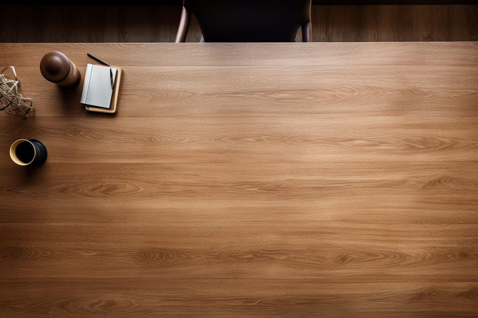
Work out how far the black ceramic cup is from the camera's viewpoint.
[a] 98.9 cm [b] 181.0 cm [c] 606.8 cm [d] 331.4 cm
a
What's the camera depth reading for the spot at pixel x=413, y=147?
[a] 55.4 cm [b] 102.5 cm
b
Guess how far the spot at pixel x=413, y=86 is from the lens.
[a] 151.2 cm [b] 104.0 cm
b
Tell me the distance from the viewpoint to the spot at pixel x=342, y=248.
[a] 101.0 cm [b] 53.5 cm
a
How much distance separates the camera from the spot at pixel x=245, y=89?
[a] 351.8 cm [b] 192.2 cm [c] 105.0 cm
c
